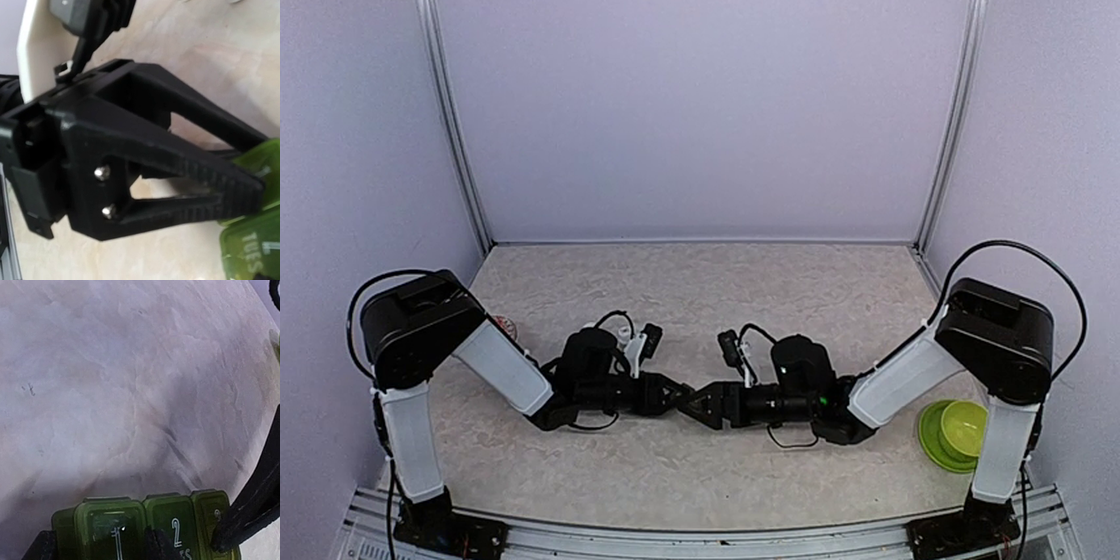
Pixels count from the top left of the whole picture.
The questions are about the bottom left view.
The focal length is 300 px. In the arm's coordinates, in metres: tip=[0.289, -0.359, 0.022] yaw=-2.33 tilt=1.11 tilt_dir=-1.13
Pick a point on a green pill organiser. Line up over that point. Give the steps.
Green pill organiser: at (122, 538)
Going straight down, the gripper lands at: (100, 542)
Gap right in the image ≈ 0.003 m
Gap up in the image ≈ 0.001 m
Image right, in the arm's axes = (cos(yaw), sin(yaw)) = (cos(-2.33), sin(-2.33)) = (-0.688, -0.725)
Image up, in the arm's axes = (-sin(yaw), cos(yaw)) = (0.725, -0.688)
Move = gap right · image right + gap up · image up = 0.003 · (-0.688, -0.725) + 0.001 · (0.725, -0.688) = (-0.001, -0.003) m
Target = tip + move = (0.289, -0.359) + (-0.001, -0.003) = (0.288, -0.362) m
Distance to move = √((-0.001)² + (-0.003)²) = 0.003 m
Lined up already (within 0.02 m)? 0.003 < 0.02, so yes
